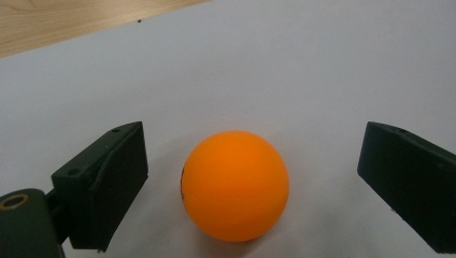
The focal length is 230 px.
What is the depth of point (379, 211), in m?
0.109
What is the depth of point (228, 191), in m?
0.076
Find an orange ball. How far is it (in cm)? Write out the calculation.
Location: (234, 186)
Edges: (234, 130), (234, 241)
Span in the image = 241 - 130 = 111 px
Actual span ≈ 3.9 cm
Depth = focal length · actual span / span in the image = 230 · 3.9 / 111 = 8.1 cm
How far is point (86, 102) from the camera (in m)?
0.126
